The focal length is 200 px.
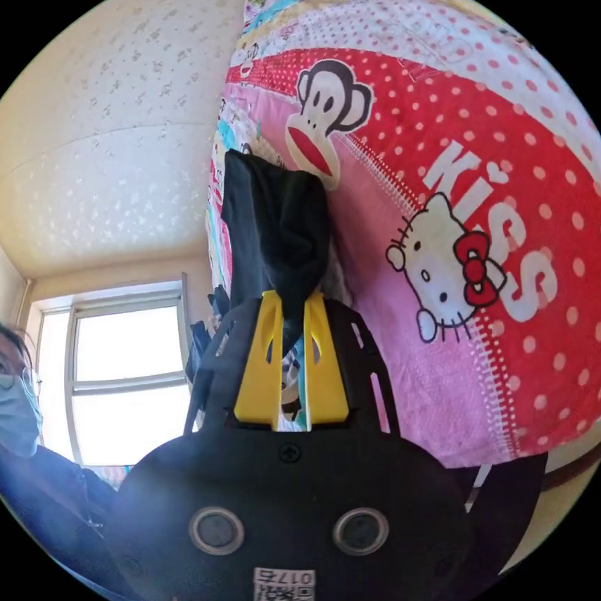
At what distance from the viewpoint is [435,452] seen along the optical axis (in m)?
0.086

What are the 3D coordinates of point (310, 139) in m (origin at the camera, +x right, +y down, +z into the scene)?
(0.014, -0.185, 0.186)

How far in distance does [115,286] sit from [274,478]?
6.156 feet

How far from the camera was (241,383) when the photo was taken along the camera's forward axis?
0.222ft

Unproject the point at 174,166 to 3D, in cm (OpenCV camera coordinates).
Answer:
(-72.8, -80.1, 87.1)

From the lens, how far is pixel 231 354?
78mm

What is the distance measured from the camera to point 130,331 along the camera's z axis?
1225 millimetres

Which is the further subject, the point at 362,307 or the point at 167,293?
the point at 167,293

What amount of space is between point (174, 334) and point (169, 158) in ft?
4.097

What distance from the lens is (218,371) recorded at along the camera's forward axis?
70mm

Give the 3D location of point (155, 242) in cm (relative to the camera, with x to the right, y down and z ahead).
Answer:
(-113.1, -46.4, 126.1)

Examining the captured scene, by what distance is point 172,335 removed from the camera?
135.4 centimetres

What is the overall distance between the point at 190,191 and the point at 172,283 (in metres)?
0.724

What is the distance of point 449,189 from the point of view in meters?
0.076

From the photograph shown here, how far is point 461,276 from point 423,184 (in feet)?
0.182

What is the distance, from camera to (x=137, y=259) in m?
1.305

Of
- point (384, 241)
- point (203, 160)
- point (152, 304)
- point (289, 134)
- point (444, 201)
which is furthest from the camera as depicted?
point (152, 304)

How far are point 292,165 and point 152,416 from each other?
5.464 feet

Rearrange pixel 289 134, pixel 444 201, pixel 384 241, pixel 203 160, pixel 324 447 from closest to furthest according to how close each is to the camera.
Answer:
pixel 324 447 → pixel 444 201 → pixel 384 241 → pixel 289 134 → pixel 203 160

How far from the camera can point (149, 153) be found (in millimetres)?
725

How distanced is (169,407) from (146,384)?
0.237m

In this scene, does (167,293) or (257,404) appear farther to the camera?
(167,293)
